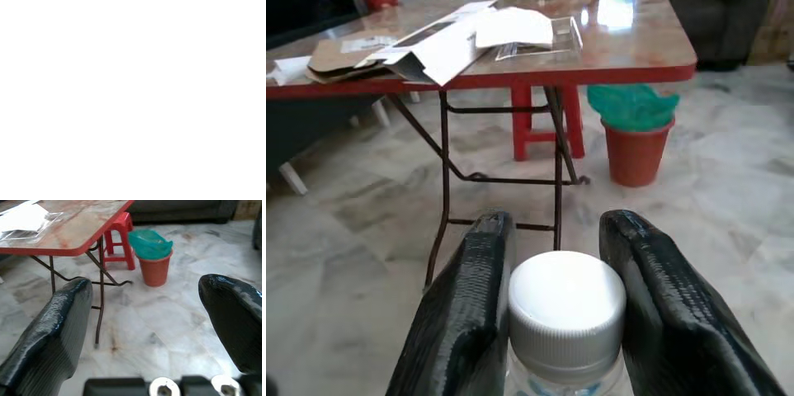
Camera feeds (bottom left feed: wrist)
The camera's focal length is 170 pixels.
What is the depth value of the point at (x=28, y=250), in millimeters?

376 millimeters, roughly.

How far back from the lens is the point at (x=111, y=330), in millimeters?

The depth is 1080 millimeters.

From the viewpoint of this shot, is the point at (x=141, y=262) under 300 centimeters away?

Yes

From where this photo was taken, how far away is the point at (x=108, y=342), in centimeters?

It's roughly 101.2 centimeters from the lens.

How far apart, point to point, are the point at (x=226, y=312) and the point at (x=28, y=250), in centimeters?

Roughly 42.2 centimeters in a straight line.

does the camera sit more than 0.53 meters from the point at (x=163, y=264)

Yes

